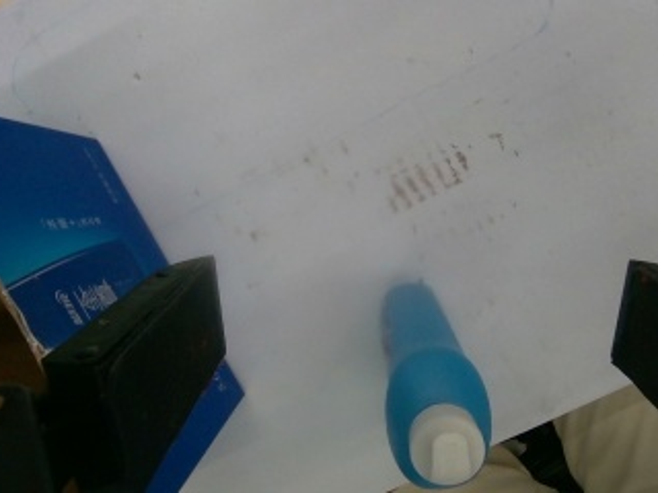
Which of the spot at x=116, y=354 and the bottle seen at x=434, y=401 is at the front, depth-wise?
Going with the spot at x=116, y=354.

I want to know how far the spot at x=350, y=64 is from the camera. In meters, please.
About 0.352 meters from the camera.

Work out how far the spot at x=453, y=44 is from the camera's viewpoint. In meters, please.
It's about 0.343 meters away.

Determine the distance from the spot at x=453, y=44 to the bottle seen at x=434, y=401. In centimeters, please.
Close to 27.7 centimeters.

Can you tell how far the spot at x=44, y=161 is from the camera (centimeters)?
Close to 30.3 centimeters.

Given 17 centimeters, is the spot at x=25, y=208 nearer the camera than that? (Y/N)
N

